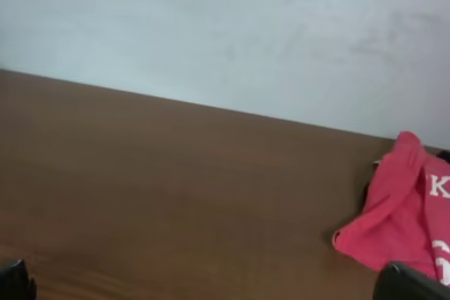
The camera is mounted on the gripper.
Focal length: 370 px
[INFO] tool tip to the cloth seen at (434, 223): 34.8 centimeters.
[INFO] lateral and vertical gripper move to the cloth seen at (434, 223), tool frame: Right: 22.2 centimeters and down: 14.8 centimeters.
